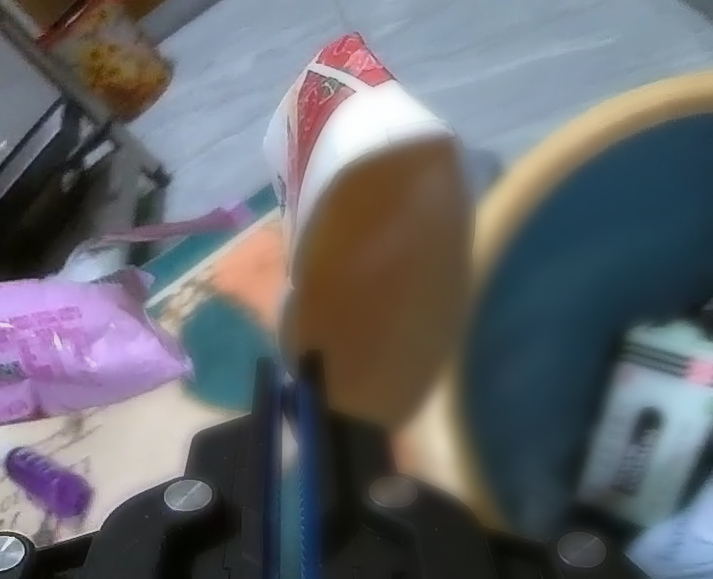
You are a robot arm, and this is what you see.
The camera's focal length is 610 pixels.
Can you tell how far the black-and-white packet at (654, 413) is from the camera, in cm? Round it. about 34 cm
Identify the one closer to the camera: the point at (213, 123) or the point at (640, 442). the point at (640, 442)
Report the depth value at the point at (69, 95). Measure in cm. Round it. about 89 cm
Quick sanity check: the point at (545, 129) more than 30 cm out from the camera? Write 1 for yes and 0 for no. 1
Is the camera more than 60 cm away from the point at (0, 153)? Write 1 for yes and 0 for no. 1
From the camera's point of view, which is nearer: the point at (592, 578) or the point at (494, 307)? the point at (592, 578)
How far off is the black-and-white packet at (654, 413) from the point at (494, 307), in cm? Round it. about 16 cm
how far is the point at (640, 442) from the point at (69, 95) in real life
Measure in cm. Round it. about 95 cm
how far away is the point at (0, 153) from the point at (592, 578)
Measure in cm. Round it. about 126 cm
